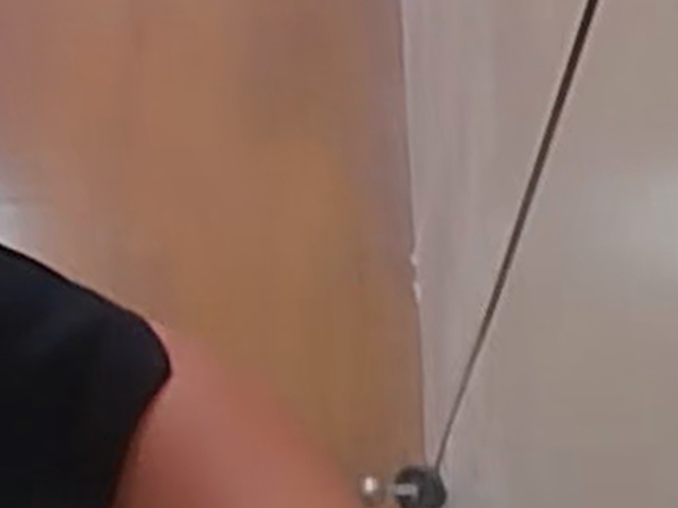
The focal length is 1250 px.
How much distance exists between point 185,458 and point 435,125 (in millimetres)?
907

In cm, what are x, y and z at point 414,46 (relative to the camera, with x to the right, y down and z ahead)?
(7.8, -21.2, 127.0)

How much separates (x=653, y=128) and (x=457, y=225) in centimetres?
22.6

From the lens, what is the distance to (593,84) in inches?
40.72

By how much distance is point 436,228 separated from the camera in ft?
3.969

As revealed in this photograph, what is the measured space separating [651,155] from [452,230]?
0.731ft

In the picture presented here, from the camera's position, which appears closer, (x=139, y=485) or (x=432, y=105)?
(x=139, y=485)

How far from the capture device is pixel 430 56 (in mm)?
1258

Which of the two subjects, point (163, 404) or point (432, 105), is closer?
point (163, 404)

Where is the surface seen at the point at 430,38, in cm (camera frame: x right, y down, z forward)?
(9.3, -21.8, 125.7)

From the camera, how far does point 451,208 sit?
3.980 feet

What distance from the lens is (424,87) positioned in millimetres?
1259

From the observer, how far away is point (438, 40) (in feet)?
4.112

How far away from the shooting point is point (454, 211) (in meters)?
1.204

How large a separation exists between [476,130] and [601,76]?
216 mm

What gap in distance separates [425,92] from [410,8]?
0.090 metres

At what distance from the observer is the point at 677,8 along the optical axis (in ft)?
3.294

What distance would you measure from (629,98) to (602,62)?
0.038 meters

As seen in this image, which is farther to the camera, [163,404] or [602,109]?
[602,109]

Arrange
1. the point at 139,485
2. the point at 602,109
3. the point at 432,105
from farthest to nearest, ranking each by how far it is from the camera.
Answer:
the point at 432,105 → the point at 602,109 → the point at 139,485

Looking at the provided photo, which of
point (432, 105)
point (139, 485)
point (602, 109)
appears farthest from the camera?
point (432, 105)

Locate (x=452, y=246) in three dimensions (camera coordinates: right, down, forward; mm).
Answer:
(105, -7, 1158)

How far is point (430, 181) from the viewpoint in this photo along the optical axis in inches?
48.91
